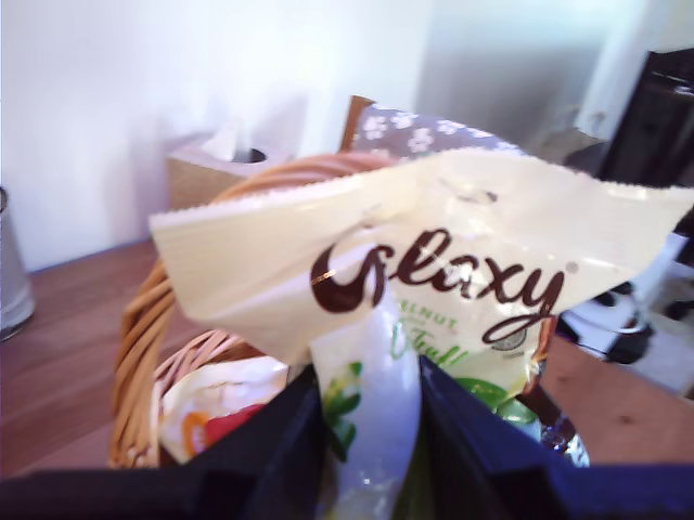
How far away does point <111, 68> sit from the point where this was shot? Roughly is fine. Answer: Point <111, 68> sits about 49 centimeters away.
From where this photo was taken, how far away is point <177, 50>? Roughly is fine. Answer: Roughly 53 centimeters from the viewpoint.
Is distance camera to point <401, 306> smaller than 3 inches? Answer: no
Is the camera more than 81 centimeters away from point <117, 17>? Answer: no
